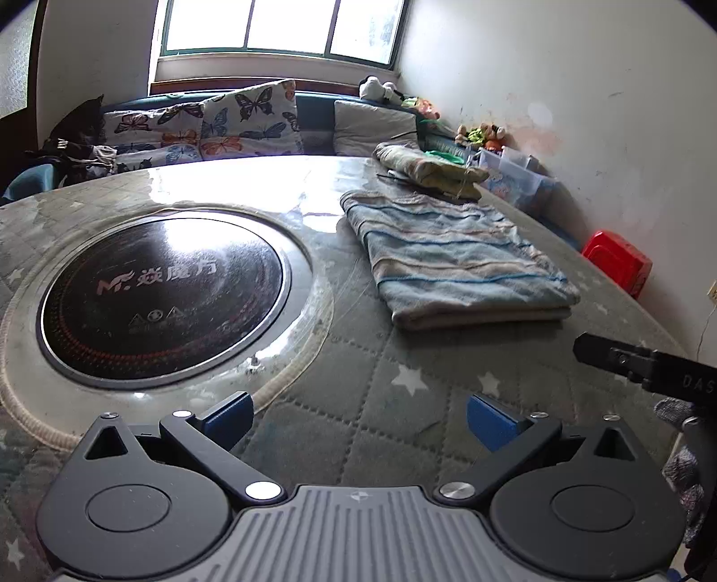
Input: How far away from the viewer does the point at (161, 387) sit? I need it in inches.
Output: 6.4 in
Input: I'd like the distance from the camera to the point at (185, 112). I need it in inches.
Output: 53.1 in
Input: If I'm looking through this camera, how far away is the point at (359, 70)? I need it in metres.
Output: 2.310 m
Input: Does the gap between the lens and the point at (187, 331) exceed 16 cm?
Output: yep
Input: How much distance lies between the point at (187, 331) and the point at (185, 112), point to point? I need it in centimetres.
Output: 178.2 cm
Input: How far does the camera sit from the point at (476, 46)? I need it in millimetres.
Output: 1692 mm
